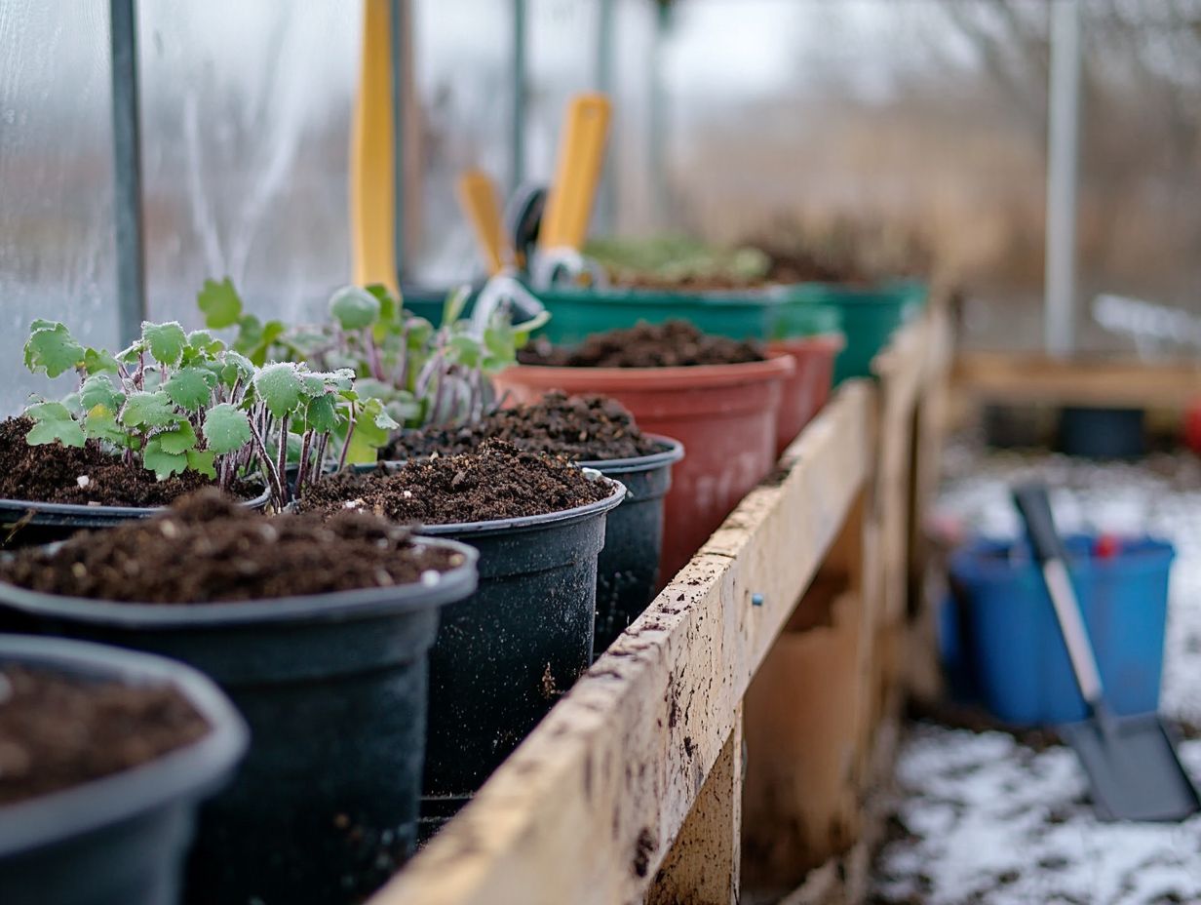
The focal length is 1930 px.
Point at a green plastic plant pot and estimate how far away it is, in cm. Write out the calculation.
Position in the image: (657, 309)
Edge pixels: (547, 309), (775, 311)
Apparent span = √((775 − 547)² + (311 − 309)²) = 228 px
Actual span ≈ 22.0 cm
Distance = focal length × actual span / apparent span = 1930 × 22.0 / 228 = 186.2 cm
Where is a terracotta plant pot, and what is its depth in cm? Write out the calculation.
Position in the image: (691, 419)
Edge pixels: (521, 365), (770, 470)
Apparent span = √((770 − 521)² + (470 − 365)²) = 270 px
Actual span ≈ 22.3 cm
Distance = focal length × actual span / apparent span = 1930 × 22.3 / 270 = 159.4 cm
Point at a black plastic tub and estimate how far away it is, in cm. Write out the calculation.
Position in the image: (511, 643)
Edge pixels: (426, 831), (597, 475)
Apparent span = √((597 − 426)² + (831 − 475)²) = 395 px
Actual span ≈ 23.7 cm
Distance = focal length × actual span / apparent span = 1930 × 23.7 / 395 = 115.8 cm
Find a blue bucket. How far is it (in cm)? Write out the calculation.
Position in the image: (1031, 639)
Edge pixels: (943, 636), (1164, 619)
Apparent span = √((1164 − 943)² + (636 − 619)²) = 222 px
Actual span ≈ 34.1 cm
Distance = focal length × actual span / apparent span = 1930 × 34.1 / 222 = 296.5 cm
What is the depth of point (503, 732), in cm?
116.5
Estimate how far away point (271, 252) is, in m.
1.97
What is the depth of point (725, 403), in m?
1.59
